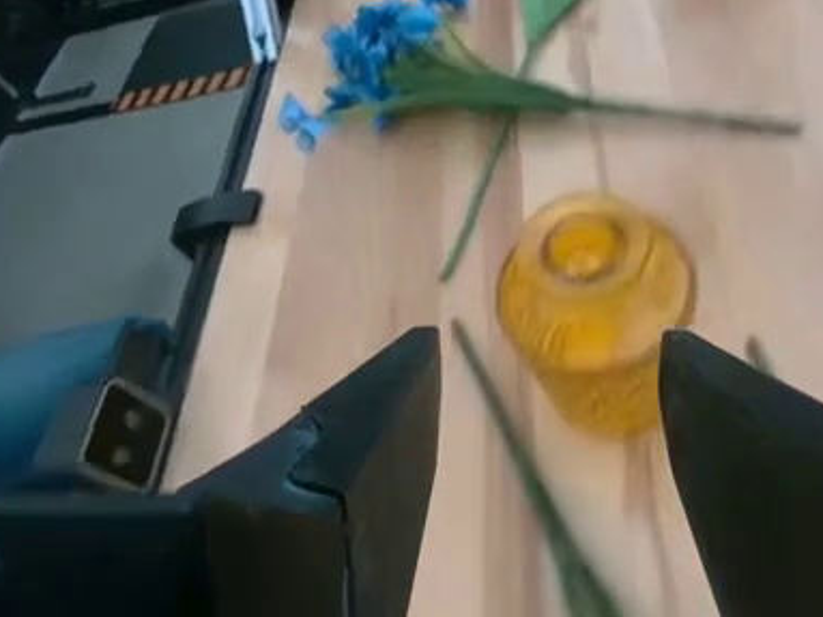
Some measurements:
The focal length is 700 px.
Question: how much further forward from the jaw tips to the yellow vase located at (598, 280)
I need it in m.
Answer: The yellow vase located at (598, 280): 0.111 meters.

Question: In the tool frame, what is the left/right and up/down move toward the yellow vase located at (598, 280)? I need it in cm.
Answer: To center the yellow vase located at (598, 280) on the tool axis, the gripper moves 2.5 centimeters right and 3.8 centimeters down.

